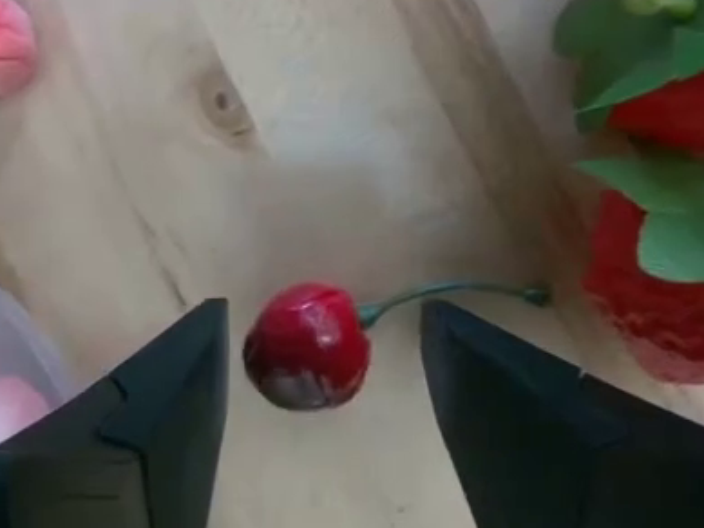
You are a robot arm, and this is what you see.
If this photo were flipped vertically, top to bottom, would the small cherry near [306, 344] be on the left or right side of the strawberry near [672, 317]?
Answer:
left
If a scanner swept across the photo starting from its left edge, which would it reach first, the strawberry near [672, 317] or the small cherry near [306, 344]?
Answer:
the small cherry
